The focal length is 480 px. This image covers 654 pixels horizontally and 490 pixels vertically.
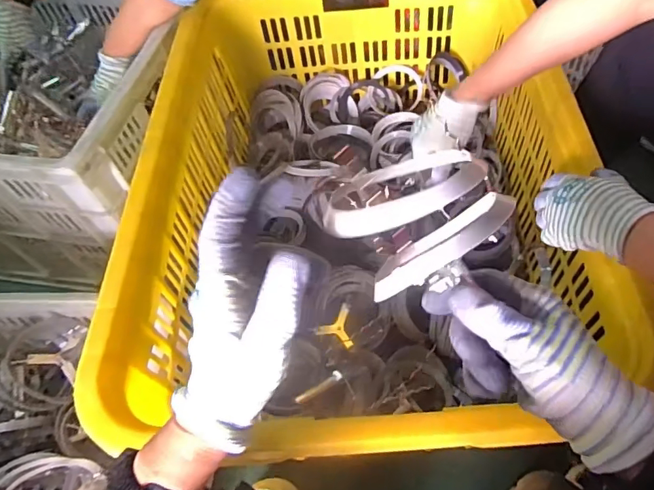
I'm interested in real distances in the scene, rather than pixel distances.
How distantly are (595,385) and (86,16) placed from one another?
1133mm

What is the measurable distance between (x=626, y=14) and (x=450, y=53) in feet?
1.652

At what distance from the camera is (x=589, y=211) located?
0.472 m

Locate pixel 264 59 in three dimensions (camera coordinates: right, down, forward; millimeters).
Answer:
(-124, -383, 1005)

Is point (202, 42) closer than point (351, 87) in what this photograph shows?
Yes

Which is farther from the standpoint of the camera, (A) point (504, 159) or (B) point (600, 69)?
(A) point (504, 159)

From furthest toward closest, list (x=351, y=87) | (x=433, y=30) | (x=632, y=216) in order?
(x=351, y=87), (x=433, y=30), (x=632, y=216)

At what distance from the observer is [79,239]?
87.2cm

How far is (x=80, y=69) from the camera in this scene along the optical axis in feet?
3.337

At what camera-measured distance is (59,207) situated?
79.1 cm

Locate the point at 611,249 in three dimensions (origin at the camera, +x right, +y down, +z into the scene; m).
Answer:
(0.281, 0.004, 0.448)

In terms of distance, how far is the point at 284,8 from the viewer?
3.064 ft

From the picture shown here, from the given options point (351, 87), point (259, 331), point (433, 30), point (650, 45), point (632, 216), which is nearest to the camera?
point (259, 331)

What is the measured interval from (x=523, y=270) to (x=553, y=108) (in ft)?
0.917

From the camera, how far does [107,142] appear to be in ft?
2.414

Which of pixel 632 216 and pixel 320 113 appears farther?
pixel 320 113

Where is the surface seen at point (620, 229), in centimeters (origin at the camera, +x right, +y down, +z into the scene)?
(28.4, -1.5, 43.7)

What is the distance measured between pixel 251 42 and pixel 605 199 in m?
0.747

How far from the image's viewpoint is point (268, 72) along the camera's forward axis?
1.027 metres

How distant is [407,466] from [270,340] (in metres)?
0.617

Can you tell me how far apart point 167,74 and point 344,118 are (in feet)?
1.428

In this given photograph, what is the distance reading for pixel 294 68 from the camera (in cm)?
103.4

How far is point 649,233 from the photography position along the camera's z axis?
0.416 metres
